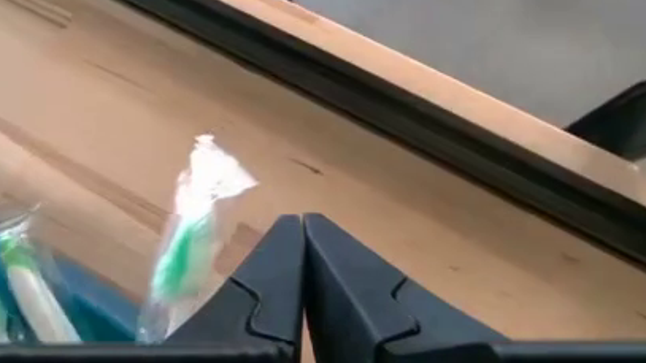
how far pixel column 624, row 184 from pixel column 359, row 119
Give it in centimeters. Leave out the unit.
11.4
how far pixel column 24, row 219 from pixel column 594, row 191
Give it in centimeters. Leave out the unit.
26.6
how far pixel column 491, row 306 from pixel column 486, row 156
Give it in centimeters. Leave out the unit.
6.6
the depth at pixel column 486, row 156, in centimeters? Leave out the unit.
24.1
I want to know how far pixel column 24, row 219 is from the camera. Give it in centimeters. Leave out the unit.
24.6
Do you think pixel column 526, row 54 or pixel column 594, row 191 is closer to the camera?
pixel column 594, row 191
